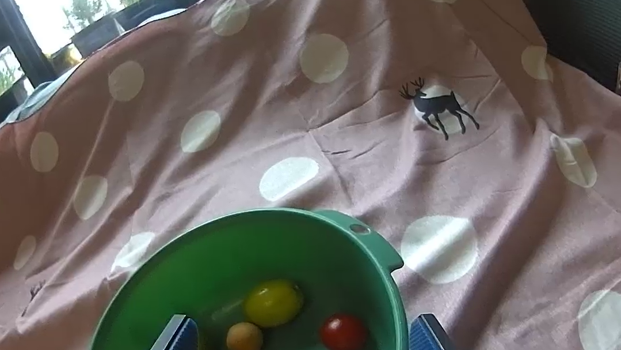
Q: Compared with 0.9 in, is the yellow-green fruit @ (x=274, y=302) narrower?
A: Nope
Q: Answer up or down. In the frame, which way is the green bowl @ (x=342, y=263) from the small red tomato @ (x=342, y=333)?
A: Up
